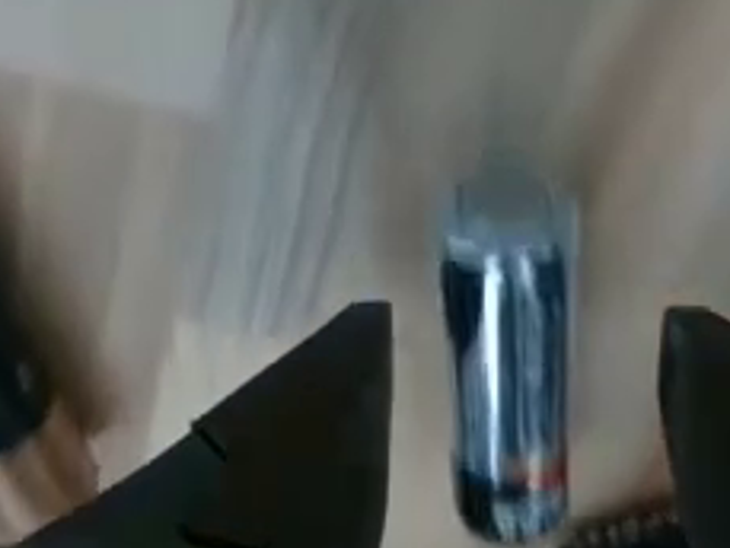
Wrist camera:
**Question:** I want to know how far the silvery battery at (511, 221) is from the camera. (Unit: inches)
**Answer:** about 4.0 in

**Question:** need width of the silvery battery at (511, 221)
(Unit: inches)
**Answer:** about 0.5 in

